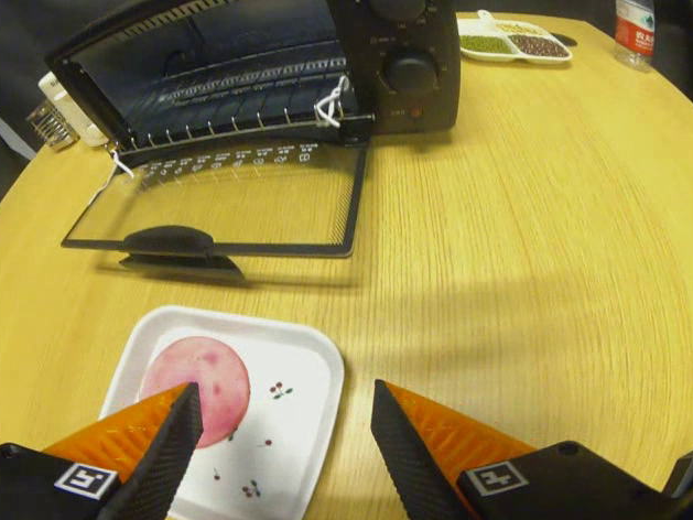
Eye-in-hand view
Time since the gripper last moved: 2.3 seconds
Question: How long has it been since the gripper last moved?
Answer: 2.3 seconds

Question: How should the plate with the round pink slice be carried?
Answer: Keep it level, gripping the rim

Question: Length of the straight line joining the spot at pixel (521,361) and the white square plate at pixel (300,370)? In cm, please. Answer in JSON.
Answer: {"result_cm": 12.4}

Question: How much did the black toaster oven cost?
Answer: The photo doesn't show a price, so I can't tell what it cost.

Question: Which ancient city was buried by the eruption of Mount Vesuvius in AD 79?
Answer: Pompeii was buried by the eruption of Mount Vesuvius in AD 79.

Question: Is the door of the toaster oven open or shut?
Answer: The toaster oven's door is open.

